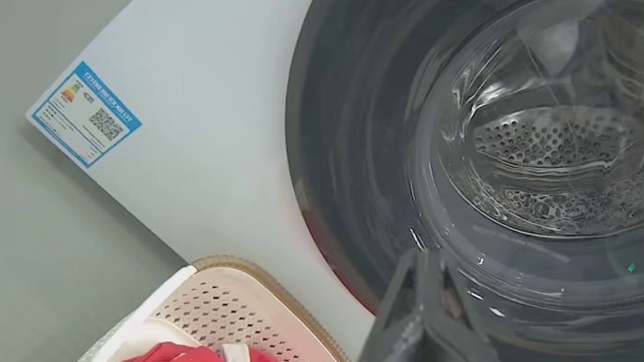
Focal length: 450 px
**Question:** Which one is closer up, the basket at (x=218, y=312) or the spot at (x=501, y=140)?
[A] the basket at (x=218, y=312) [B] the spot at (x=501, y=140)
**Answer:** [B] the spot at (x=501, y=140)

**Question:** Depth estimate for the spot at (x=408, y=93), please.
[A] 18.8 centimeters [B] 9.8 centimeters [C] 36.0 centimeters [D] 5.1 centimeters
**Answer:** [C] 36.0 centimeters

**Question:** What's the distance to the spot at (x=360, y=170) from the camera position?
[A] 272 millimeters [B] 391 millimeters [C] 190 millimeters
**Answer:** [B] 391 millimeters

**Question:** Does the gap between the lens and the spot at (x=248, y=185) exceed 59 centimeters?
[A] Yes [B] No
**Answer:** [B] No

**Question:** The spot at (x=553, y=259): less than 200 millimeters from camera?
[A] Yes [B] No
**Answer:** [B] No

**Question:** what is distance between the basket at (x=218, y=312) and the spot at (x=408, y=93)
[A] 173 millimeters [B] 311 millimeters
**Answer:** [B] 311 millimeters

